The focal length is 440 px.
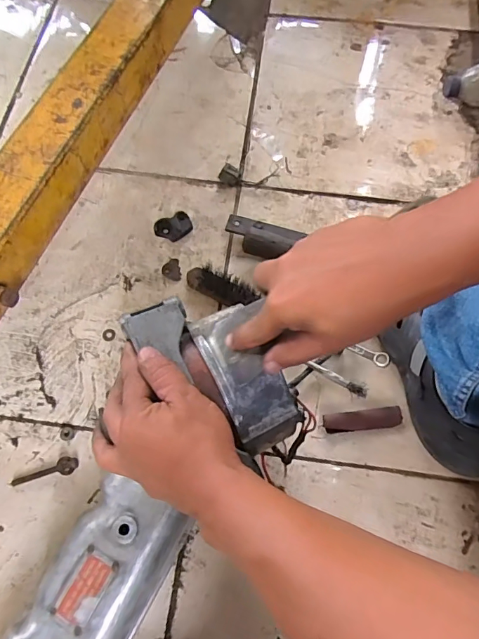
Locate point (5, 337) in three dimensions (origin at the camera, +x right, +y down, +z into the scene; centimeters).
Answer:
(-31.5, 2.4, 59.6)

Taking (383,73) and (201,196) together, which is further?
(383,73)

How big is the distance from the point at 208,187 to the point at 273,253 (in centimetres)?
17.4

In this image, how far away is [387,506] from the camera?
1.768 feet

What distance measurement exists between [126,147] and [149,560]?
0.601 m

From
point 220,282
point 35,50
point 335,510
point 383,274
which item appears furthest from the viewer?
point 35,50

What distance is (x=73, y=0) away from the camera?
0.830m

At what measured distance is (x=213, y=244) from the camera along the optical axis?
666 millimetres

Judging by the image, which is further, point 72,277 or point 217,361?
point 72,277

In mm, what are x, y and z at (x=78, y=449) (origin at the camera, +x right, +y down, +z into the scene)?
(-200, 161, 547)

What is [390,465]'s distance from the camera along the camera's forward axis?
55.6 cm

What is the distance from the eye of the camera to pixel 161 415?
0.312 meters

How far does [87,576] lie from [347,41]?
93.8 centimetres

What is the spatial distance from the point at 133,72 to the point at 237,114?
22.5 cm

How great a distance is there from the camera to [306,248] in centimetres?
28.9

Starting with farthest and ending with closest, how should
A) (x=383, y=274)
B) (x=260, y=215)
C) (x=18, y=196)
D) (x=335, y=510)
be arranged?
(x=260, y=215)
(x=335, y=510)
(x=18, y=196)
(x=383, y=274)

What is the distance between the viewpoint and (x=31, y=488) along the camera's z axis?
0.529 m

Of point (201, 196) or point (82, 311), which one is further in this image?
point (201, 196)

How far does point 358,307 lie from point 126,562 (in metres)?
0.350

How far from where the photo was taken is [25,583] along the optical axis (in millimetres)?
495

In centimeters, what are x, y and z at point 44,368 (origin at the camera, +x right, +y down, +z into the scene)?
(-25.8, 6.5, 58.4)

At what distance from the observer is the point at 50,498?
52.6 cm

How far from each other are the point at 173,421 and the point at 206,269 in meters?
0.337
